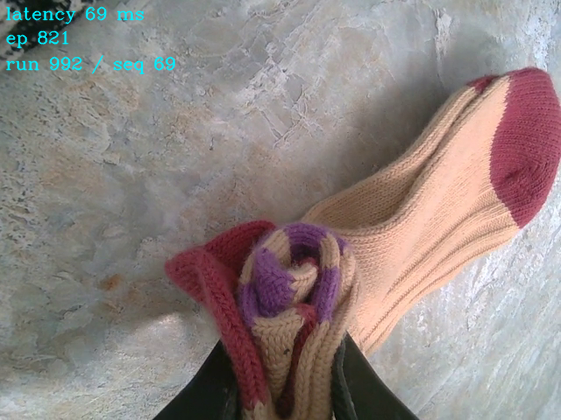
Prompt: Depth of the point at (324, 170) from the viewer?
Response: 4.6 inches

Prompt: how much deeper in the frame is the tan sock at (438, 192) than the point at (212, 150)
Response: 1.1 inches

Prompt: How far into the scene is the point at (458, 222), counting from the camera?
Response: 5.5 inches

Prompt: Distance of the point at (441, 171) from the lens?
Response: 4.6 inches

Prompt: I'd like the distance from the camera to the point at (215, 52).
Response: 3.5 inches

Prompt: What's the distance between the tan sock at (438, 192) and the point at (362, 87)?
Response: 1.8 inches

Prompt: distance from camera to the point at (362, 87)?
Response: 4.6 inches

